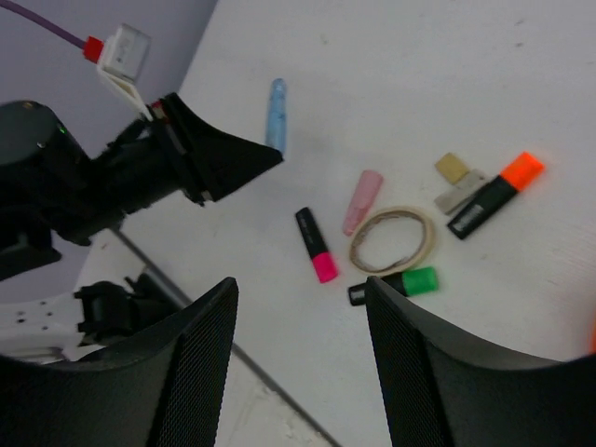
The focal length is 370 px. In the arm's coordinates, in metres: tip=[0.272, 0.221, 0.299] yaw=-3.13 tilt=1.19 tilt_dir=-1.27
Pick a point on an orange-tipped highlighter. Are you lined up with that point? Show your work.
Orange-tipped highlighter: pixel (524, 169)
Going straight down, the gripper lands at: (463, 296)
Offset right in the image ≈ 0.070 m
Offset up in the image ≈ 0.119 m
Image right, in the arm's axes = (cos(yaw), sin(yaw)) = (cos(-3.13), sin(-3.13)) = (-1.000, -0.012)
Image up, in the arm's axes = (-sin(yaw), cos(yaw)) = (0.012, -1.000)
Move = offset right * image right + offset up * image up = 0.070 * (-1.000, -0.012) + 0.119 * (0.012, -1.000) = (-0.069, -0.120) m
Goal = tip + move = (0.272, 0.221) + (-0.069, -0.120) = (0.203, 0.101) m
Length of the move = sqrt((-0.069)^2 + (-0.120)^2) = 0.138 m
Lined up (within 0.02 m)? 0.138 >= 0.02, so no
